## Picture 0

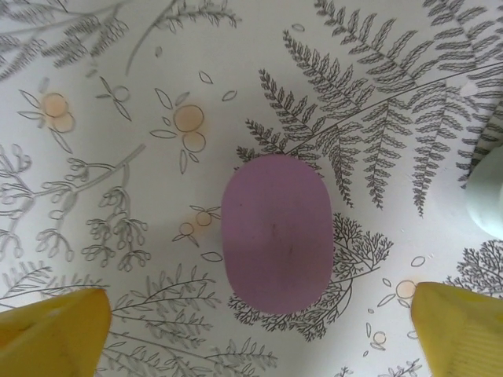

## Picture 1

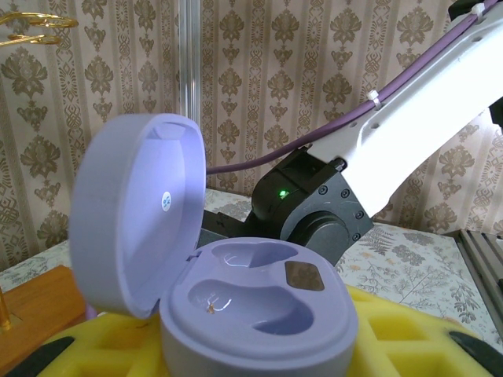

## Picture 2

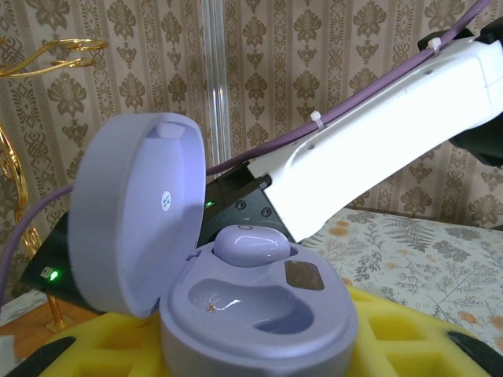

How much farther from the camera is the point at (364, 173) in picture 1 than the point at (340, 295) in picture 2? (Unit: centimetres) 14.2
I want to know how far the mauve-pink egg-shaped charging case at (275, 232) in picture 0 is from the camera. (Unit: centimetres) 13.3
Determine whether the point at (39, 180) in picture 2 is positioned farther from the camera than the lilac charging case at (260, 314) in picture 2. yes
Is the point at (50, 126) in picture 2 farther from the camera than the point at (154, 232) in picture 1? yes
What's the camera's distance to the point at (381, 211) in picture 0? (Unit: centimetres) 13.2
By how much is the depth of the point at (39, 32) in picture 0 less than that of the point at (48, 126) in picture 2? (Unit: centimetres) 37.2
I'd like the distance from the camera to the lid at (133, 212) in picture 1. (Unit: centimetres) 6.6
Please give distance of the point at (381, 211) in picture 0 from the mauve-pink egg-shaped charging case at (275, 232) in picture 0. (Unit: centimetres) 4.7
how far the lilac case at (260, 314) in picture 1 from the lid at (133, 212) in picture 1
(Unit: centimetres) 3.5
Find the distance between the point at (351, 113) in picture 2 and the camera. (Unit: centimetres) 20.8
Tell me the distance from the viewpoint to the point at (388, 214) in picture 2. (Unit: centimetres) 71.3
